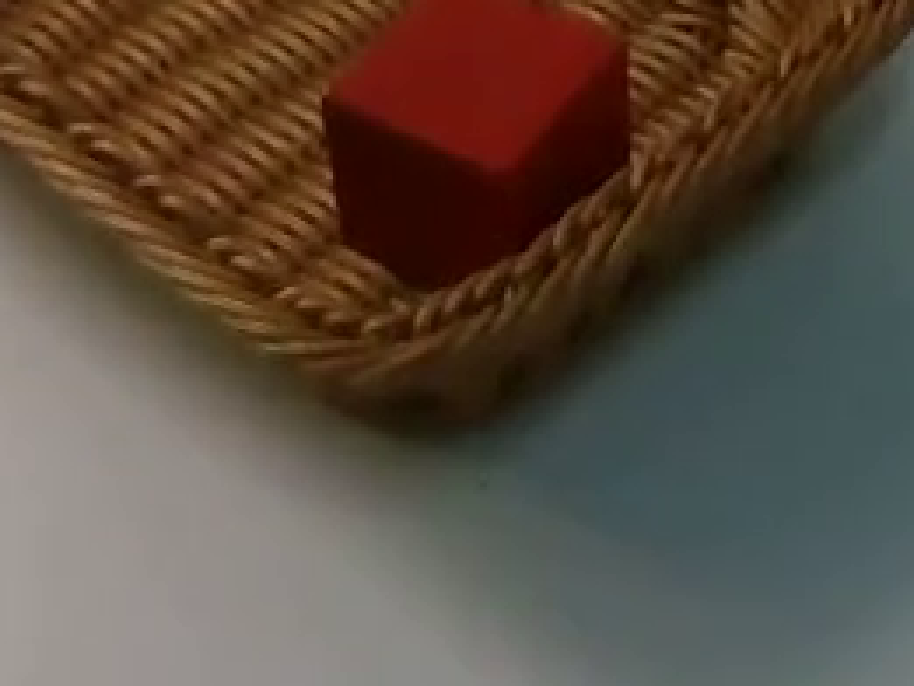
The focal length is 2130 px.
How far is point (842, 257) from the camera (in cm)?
51.7
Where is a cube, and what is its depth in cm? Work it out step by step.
Position in the image: (481, 124)
Opposite edges: (352, 247), (580, 19)
Apparent span = sqrt((580 - 352)^2 + (247 - 19)^2) = 322 px
Physical span ≈ 7.6 cm
Depth = focal length * physical span / apparent span = 2130 * 7.6 / 322 = 50.3 cm
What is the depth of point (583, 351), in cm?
49.5
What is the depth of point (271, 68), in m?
0.545
